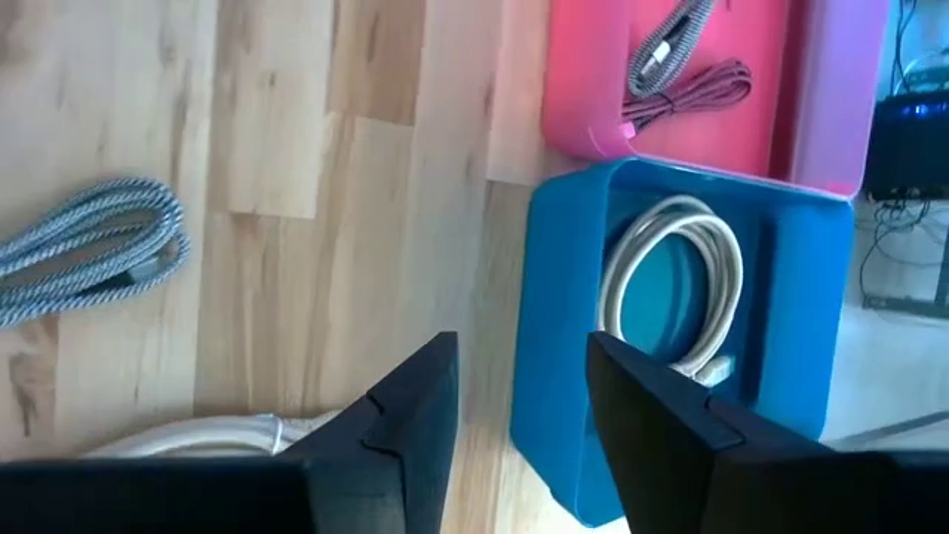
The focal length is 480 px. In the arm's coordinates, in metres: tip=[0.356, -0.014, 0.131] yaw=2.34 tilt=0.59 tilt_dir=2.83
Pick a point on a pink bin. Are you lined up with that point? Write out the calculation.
Pink bin: at (831, 89)
Spot straight below the gripper: (356, 280)
Gap right in the image ≈ 0.361 m
Gap up in the image ≈ 0.131 m
Image right, in the arm's axes = (cos(yaw), sin(yaw)) = (cos(2.34), sin(2.34)) = (-0.696, 0.718)
Image up, in the arm's axes = (-sin(yaw), cos(yaw)) = (-0.718, -0.696)
Move = gap right × image right + gap up × image up = 0.361 × (-0.696, 0.718) + 0.131 × (-0.718, -0.696) = (-0.345, 0.168) m
Target = tip + move = (0.356, -0.014) + (-0.345, 0.168) = (0.011, 0.154) m
Length of the move = √((-0.345)² + 0.168²) = 0.384 m
Lined up (within 0.02 m)? 0.384 ≥ 0.02, so no
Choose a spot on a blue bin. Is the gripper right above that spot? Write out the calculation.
Blue bin: at (808, 341)
Spot straight below the gripper: (356, 280)
Gap right in the image ≈ 0.340 m
Gap up in the image ≈ -0.065 m
Image right, in the arm's axes = (cos(yaw), sin(yaw)) = (cos(2.34), sin(2.34)) = (-0.696, 0.718)
Image up, in the arm's axes = (-sin(yaw), cos(yaw)) = (-0.718, -0.696)
Move = gap right × image right + gap up × image up = 0.340 × (-0.696, 0.718) + (-0.065) × (-0.718, -0.696) = (-0.190, 0.289) m
Target = tip + move = (0.356, -0.014) + (-0.190, 0.289) = (0.166, 0.275) m
Length of the move = √((-0.190)² + 0.289²) = 0.346 m
Lined up (within 0.02 m)? 0.346 ≥ 0.02, so no
